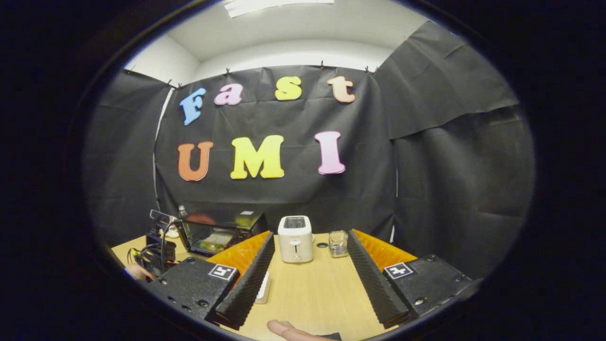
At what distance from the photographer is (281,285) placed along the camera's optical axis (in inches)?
14.34

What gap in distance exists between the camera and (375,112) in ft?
3.164

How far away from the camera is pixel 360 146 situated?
0.966 m

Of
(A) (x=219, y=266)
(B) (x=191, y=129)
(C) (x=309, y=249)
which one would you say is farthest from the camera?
(B) (x=191, y=129)

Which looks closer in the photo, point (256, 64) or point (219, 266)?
point (219, 266)

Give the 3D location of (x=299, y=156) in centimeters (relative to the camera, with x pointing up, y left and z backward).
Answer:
(12.7, 3.1, -98.0)

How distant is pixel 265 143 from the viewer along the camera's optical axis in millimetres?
974

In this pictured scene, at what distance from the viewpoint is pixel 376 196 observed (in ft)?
3.040

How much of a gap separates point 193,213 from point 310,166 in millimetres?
747

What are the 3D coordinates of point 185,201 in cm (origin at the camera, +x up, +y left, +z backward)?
(-22.0, 83.6, -81.1)

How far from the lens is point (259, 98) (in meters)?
0.974

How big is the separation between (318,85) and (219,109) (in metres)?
0.795

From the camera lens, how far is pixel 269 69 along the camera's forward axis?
98.5 cm

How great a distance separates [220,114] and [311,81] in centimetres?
77.1

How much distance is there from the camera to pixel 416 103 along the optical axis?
0.615m

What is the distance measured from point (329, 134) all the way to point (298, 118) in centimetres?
24.8

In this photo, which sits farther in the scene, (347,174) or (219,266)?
(347,174)

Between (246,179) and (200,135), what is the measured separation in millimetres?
526

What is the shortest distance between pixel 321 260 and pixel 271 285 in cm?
25.8

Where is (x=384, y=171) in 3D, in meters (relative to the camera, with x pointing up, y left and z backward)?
(0.020, -0.536, -0.928)

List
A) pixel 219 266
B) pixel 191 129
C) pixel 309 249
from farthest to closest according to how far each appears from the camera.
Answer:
pixel 191 129 → pixel 309 249 → pixel 219 266

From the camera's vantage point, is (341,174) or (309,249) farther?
(341,174)

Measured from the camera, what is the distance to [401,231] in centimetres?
79.0
